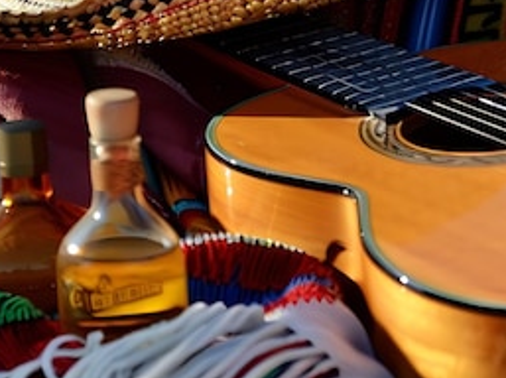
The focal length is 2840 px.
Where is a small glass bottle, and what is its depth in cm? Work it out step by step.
Pixel: (119, 233)
Endpoints: (115, 89), (121, 333)
Size in the image = sqrt((121 - 115)**2 + (333 - 89)**2) = 244 px
Real size ~ 12.6 cm
Distance from the camera = focal length * real size / size in the image = 2840 * 12.6 / 244 = 146.7 cm
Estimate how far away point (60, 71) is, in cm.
179.9
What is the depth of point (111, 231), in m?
1.466
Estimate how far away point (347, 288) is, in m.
1.538
